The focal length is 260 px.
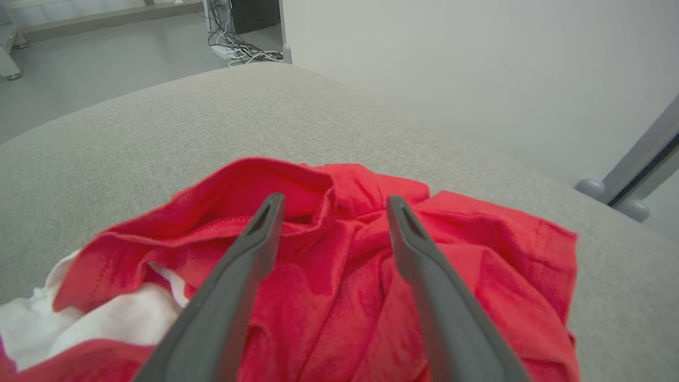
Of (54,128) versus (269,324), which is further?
(54,128)

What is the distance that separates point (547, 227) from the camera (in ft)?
0.420

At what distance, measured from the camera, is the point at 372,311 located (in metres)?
0.114

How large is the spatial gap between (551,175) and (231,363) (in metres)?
0.610

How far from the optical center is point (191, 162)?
0.247m

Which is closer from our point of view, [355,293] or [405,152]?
[355,293]

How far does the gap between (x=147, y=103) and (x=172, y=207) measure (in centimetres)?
32.3

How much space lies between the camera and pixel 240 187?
120 mm

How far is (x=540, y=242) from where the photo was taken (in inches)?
4.79

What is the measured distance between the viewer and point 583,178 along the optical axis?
1.458 feet

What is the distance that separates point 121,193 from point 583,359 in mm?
345

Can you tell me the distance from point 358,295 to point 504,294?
64mm

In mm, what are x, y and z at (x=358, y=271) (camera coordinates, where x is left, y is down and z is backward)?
(-10, 42, -129)

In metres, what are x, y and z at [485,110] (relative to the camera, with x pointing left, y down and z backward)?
(-0.304, -0.158, -0.525)

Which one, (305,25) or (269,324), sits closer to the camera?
(269,324)

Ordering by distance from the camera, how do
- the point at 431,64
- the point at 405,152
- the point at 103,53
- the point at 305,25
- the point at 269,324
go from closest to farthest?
1. the point at 269,324
2. the point at 405,152
3. the point at 431,64
4. the point at 305,25
5. the point at 103,53

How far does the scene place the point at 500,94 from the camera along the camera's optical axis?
49.1 cm

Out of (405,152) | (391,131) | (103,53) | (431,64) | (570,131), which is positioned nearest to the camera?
(405,152)

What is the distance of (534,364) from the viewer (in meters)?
0.097

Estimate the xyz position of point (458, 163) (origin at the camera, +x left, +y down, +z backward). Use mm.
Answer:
(-123, -25, -263)

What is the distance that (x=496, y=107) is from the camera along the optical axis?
0.507 meters

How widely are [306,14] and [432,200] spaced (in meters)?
0.855

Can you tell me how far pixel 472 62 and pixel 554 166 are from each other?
253mm
